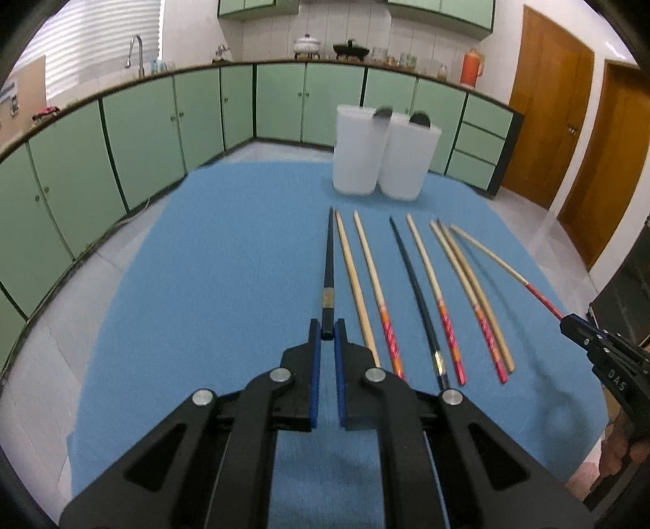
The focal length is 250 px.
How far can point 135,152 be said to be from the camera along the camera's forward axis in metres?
0.958

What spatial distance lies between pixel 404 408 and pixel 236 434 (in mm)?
47

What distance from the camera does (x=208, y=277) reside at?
0.761 ft

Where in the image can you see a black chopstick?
(328, 269)

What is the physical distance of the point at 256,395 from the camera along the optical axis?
67 millimetres

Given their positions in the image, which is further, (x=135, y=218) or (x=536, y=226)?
(x=536, y=226)

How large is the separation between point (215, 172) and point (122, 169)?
1085 millimetres

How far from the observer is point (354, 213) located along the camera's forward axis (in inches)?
12.80

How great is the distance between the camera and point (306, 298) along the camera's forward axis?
0.225m

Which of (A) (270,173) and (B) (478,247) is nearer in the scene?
(B) (478,247)

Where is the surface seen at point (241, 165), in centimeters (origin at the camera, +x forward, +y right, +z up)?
(42.6, -16.0, 19.0)

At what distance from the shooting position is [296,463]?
0.125 meters

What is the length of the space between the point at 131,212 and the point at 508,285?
1.634m

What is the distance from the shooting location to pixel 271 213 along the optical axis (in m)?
0.316

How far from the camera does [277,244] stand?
27.4cm

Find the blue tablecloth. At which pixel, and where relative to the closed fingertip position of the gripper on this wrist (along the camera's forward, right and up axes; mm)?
[211,285], offset (95, -112, 17)

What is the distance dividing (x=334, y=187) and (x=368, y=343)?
26.4 centimetres

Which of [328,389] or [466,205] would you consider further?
[466,205]

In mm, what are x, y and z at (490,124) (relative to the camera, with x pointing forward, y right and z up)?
(1289, 1174, 1022)
